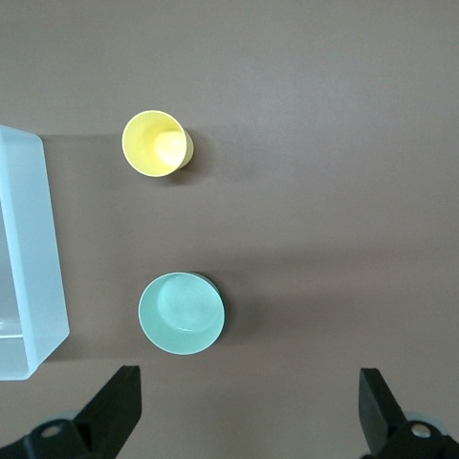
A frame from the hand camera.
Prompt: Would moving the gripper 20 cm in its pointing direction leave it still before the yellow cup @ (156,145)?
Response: Yep.

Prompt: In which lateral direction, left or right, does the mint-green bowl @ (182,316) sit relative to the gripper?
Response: That's left.

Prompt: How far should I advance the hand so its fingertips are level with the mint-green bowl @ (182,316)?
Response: 39.7 cm along the approach axis.

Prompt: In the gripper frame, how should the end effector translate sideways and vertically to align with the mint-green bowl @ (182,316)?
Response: Shift 13.4 cm to the left and 9.9 cm down.

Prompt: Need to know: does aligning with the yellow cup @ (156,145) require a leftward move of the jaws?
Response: Yep.

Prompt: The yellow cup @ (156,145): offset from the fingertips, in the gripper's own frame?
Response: The fingertips will meet the yellow cup @ (156,145) after a gripper-frame move of 15.7 cm to the left, 15.3 cm up and 36.6 cm forward.

